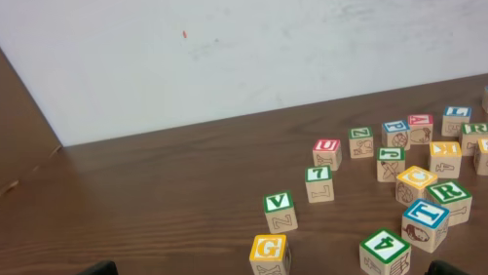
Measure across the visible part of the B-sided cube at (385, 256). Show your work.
True span: about 4.3 cm
Endpoints: (363, 240), (406, 272)
Span in pixels = sqrt((406 - 363)^2 + (272 - 240)^2) = 54 px
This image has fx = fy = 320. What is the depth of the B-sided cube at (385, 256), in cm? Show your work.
Depth = focal length * true span / span in pixels = 320 * 4.3 / 54 = 25.5 cm
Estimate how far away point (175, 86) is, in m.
0.61
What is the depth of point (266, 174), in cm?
43.7
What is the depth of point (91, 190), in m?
0.51
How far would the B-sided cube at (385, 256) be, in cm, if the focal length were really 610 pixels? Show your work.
Depth = focal length * true span / span in pixels = 610 * 4.3 / 54 = 48.6 cm
